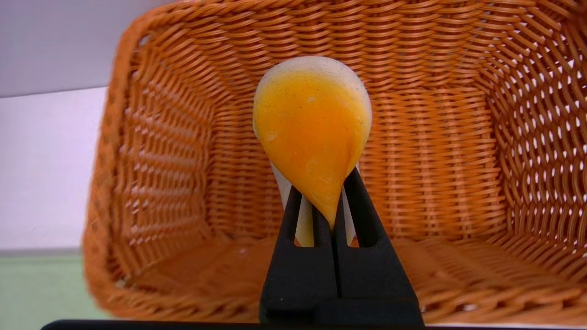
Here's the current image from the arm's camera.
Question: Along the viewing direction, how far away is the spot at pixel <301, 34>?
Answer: 20 centimeters

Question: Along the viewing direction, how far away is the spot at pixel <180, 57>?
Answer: 22 centimeters

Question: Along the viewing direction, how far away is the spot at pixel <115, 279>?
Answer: 16 centimeters

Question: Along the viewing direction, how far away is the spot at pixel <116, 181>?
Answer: 18 centimeters

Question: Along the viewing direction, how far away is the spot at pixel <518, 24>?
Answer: 19 centimeters

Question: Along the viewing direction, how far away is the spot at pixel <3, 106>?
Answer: 33 centimeters

